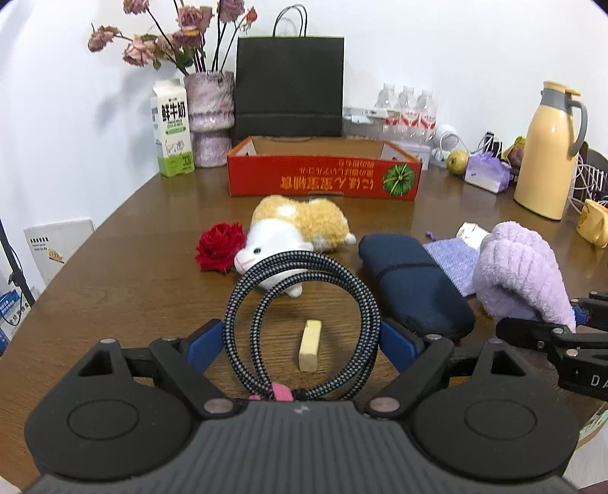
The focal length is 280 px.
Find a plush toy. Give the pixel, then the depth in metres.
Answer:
[296, 232], 0.260 metres

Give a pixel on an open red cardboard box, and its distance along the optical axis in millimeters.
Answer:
(323, 179), 449 millimeters

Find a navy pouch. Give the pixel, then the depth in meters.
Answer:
(414, 289), 0.208 meters

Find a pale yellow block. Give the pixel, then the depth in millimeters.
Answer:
(310,344), 177 millimeters

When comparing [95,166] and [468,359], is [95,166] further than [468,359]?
Yes

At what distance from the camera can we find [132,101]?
2.040 feet

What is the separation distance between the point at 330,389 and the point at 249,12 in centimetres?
60.5

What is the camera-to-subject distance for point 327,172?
44.2 centimetres

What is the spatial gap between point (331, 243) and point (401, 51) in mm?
702

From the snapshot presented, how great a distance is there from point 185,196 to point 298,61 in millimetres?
398

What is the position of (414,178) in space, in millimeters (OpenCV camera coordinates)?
(190, -127, 447)

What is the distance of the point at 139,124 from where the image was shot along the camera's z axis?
66.1 cm

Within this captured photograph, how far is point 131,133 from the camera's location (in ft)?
2.197

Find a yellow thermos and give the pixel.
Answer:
(547,152)

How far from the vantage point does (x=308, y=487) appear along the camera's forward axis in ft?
0.117

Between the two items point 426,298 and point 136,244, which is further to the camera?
point 136,244

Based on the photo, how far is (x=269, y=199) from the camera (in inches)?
11.39

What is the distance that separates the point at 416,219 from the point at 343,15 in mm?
622

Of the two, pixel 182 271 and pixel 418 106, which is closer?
pixel 182 271

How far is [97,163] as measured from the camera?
693 millimetres

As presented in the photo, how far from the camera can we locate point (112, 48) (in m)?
0.518

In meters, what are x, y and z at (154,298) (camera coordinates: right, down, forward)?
(-0.140, 0.044, 0.242)

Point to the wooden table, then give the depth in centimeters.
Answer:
[133,289], 25.1 centimeters
